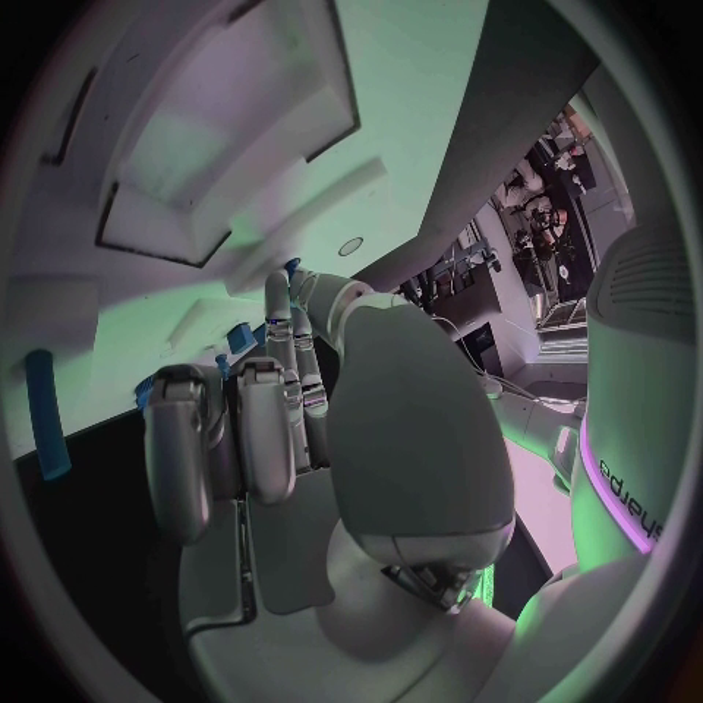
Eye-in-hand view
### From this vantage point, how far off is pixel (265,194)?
68 millimeters

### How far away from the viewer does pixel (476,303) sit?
1226 millimeters

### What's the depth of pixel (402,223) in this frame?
173 millimeters

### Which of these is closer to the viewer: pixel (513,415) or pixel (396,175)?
Pixel (396,175)

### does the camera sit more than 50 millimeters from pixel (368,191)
Yes

